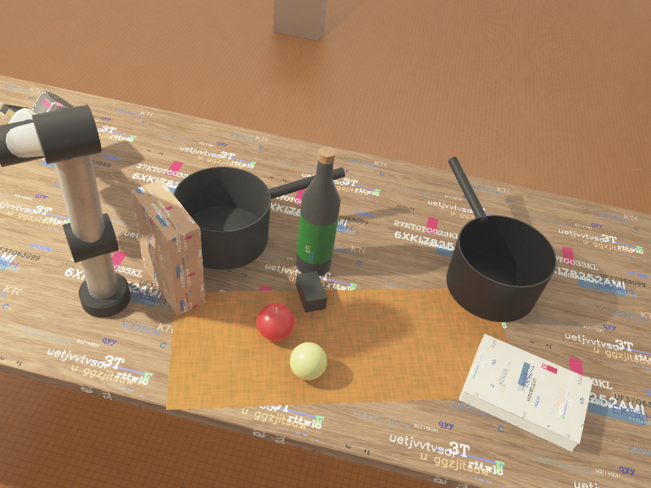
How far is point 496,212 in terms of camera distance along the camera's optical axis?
4.956 feet

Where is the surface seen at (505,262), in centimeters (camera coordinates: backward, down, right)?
(-139.1, 4.1, 40.1)

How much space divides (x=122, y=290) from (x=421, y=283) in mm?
609

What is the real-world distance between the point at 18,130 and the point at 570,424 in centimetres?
105.4

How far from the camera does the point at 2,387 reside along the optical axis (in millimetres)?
1828

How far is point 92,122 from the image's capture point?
2.868 feet

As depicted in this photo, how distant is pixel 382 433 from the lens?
108.1 centimetres

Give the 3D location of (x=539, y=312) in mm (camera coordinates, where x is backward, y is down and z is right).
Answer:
(-1304, 144, 446)

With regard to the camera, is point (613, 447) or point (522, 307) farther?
point (522, 307)

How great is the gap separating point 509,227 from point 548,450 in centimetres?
47.2

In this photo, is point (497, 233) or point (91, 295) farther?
point (497, 233)

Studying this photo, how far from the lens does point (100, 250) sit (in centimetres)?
108.2

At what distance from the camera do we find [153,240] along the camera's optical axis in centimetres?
114.0

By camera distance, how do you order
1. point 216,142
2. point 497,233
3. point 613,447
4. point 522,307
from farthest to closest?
1. point 216,142
2. point 497,233
3. point 522,307
4. point 613,447

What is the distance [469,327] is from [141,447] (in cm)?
101.8

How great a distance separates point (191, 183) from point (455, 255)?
1.894 ft

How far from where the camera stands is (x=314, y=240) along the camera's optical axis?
123.5 centimetres

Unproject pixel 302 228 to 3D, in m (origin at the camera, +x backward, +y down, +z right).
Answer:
(-1.234, -0.031, -0.046)

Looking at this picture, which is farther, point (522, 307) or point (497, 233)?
point (497, 233)

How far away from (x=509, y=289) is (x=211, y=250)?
59.1 centimetres

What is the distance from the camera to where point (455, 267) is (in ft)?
4.190

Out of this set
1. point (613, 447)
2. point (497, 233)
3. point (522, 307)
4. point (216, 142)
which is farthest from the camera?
point (216, 142)

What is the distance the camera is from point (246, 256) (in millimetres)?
1299
